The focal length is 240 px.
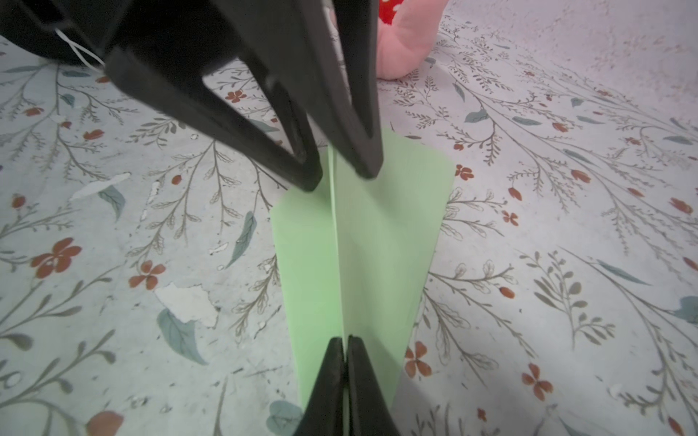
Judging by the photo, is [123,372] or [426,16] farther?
[426,16]

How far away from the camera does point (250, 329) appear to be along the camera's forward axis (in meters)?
0.109

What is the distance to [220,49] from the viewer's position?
0.277 feet

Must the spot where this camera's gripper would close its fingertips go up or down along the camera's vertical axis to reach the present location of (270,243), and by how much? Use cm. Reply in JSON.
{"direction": "up", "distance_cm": 3.4}

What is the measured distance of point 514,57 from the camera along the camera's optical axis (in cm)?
36.5

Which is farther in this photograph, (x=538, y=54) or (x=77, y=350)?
(x=538, y=54)

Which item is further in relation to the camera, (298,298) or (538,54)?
(538,54)

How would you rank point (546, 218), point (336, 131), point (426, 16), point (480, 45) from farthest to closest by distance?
point (480, 45)
point (426, 16)
point (546, 218)
point (336, 131)

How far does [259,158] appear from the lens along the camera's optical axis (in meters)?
0.096

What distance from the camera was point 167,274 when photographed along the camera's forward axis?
0.393 ft

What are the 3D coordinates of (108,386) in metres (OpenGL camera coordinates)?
(-0.090, -0.062, -0.092)

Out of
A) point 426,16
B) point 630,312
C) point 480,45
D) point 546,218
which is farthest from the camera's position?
point 480,45

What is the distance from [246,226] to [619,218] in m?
0.259

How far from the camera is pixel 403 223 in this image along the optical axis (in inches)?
5.93

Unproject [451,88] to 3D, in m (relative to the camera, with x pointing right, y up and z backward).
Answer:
(0.119, 0.133, -0.279)

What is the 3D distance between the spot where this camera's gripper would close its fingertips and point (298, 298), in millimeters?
35

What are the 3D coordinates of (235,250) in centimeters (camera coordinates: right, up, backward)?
(-6.0, -2.0, -13.1)

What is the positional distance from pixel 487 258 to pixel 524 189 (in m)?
0.079

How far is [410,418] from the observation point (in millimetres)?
96

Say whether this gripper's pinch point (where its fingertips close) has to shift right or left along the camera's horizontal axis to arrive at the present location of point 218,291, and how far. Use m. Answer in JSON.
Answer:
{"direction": "left", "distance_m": 0.061}

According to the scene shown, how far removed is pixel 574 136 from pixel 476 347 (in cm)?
24.7

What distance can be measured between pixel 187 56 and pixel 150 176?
0.369 feet

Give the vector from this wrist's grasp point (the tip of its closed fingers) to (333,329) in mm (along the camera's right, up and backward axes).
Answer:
(-5, 0, -17)

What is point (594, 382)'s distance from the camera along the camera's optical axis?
111mm

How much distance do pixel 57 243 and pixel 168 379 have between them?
94 millimetres

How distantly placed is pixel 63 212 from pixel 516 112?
37.2 centimetres

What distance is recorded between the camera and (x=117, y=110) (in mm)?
192
